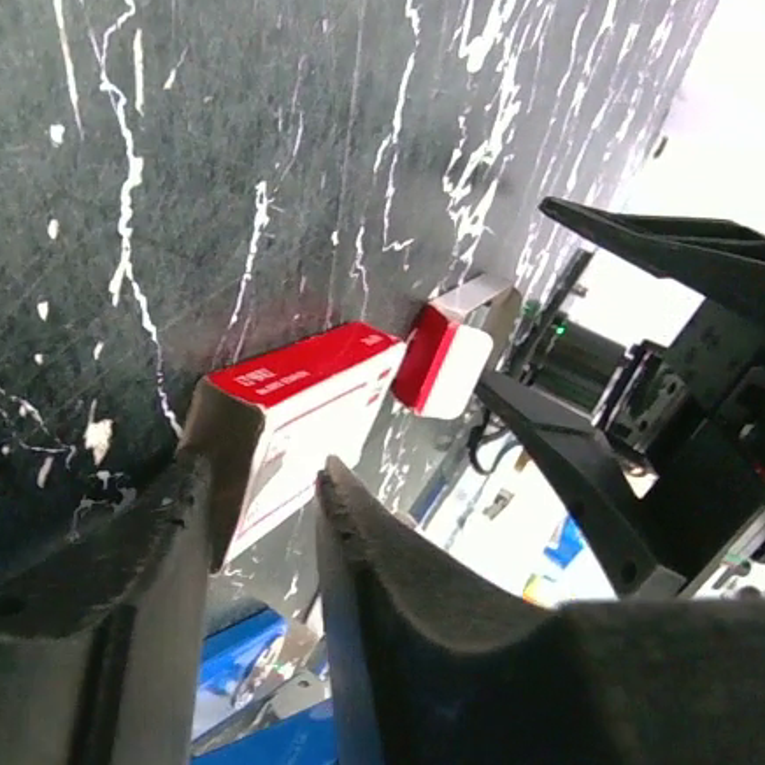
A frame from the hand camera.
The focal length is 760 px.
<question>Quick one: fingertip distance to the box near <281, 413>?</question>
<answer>about 14 mm</answer>
